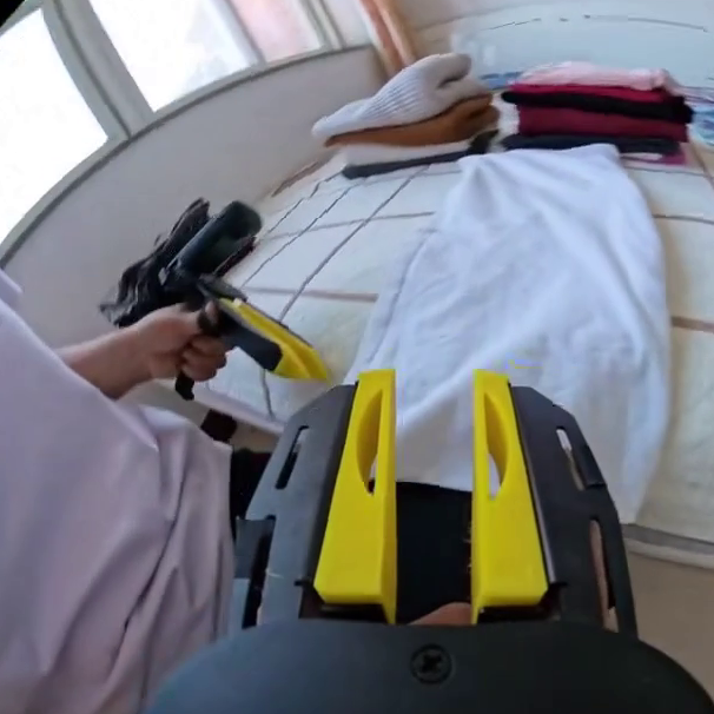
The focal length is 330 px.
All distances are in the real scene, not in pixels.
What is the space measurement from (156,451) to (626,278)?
46.9cm

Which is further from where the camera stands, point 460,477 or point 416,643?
point 460,477

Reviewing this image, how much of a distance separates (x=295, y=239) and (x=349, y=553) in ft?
2.35

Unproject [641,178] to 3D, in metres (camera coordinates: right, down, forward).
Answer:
(0.388, -0.294, 0.335)

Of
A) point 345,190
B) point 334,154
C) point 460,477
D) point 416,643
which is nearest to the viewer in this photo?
point 416,643

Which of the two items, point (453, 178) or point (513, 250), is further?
point (453, 178)

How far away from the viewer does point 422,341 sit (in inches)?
11.06

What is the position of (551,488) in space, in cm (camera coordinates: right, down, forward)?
(4.6, 3.1, 6.5)

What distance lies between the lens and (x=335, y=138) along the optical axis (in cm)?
75.3

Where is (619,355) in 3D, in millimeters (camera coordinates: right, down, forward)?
(183, -9, 186)

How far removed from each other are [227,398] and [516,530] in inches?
22.21

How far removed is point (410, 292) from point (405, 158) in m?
0.55

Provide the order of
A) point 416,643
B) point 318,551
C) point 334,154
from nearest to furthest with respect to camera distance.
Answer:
point 416,643 → point 318,551 → point 334,154

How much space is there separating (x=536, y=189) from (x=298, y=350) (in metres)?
0.37

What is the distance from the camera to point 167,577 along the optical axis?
237 mm

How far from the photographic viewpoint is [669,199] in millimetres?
281

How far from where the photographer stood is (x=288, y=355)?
12.36 inches

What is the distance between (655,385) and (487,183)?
1.281 feet

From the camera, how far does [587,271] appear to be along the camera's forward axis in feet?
0.82

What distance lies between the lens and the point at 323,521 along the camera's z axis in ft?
0.23

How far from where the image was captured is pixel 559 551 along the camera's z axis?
51 mm

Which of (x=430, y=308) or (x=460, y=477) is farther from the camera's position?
(x=430, y=308)

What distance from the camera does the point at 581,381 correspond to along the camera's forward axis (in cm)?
19.3
